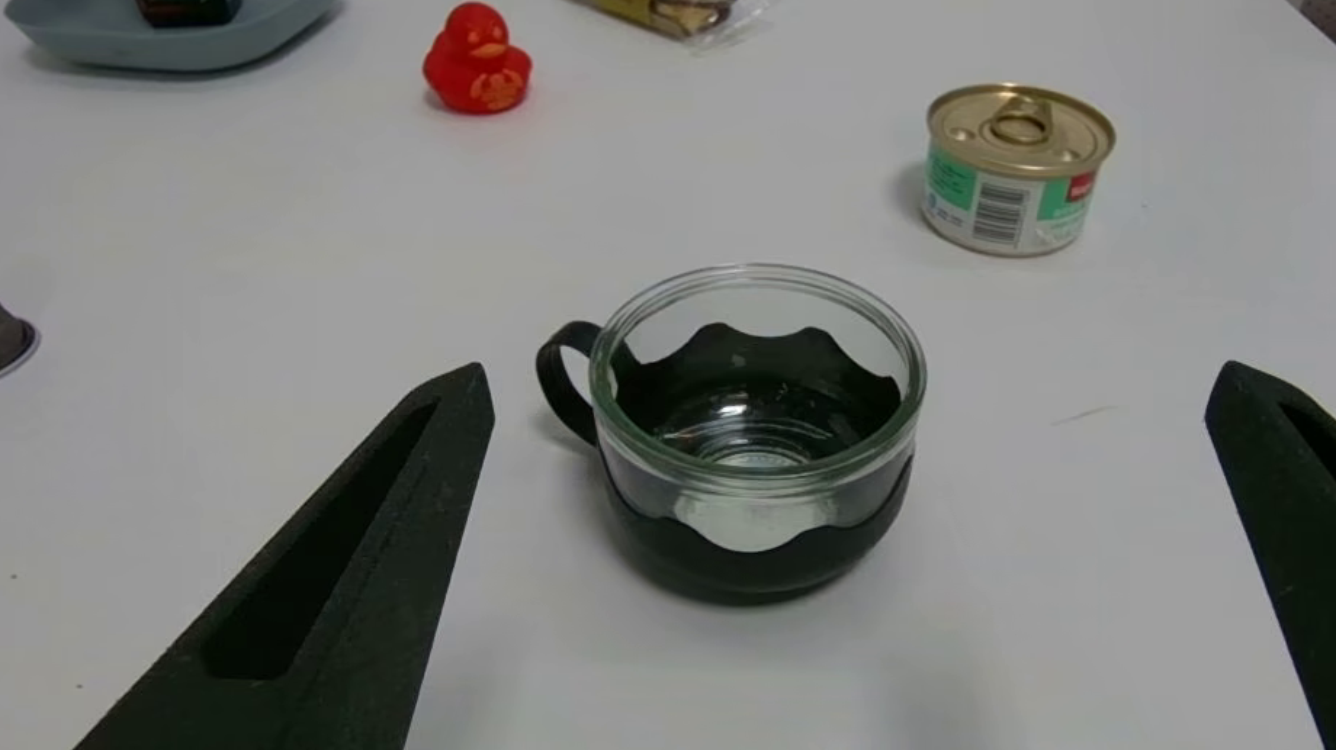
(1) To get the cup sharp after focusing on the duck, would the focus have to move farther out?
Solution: No
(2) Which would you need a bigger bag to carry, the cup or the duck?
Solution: The cup
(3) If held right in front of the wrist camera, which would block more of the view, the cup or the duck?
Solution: The cup
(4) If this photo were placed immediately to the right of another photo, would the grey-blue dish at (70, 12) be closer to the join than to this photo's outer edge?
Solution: Yes
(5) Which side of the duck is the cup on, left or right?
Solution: Right
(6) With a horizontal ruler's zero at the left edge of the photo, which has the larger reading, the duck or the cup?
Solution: The cup
